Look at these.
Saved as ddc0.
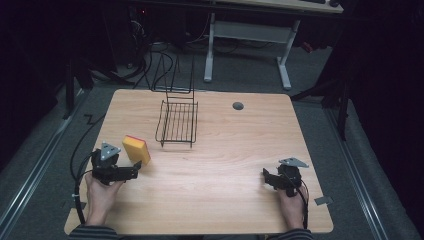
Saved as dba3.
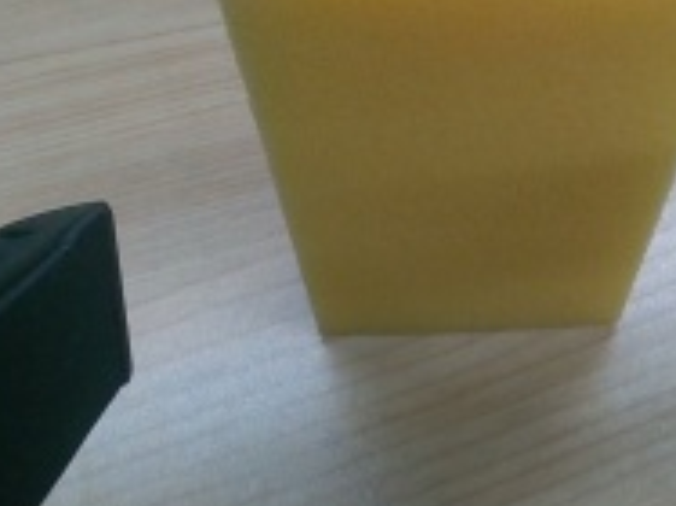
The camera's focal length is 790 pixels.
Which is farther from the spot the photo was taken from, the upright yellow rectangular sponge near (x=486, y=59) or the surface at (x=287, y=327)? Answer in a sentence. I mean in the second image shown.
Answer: I'd go with the surface at (x=287, y=327).
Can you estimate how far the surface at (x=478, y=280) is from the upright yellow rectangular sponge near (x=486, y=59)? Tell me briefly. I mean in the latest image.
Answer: Straight line: 2.5 in.
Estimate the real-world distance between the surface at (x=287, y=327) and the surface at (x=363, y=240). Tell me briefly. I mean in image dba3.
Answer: Around 1.9 in, point to point.
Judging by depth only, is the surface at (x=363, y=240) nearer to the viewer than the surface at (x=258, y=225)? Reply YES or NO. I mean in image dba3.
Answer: YES.
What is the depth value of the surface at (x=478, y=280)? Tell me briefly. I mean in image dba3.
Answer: Estimated at 6.4 in.
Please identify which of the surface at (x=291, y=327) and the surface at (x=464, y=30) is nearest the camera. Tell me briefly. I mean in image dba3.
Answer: Going with the surface at (x=464, y=30).
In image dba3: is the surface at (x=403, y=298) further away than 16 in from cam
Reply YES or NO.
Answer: NO.
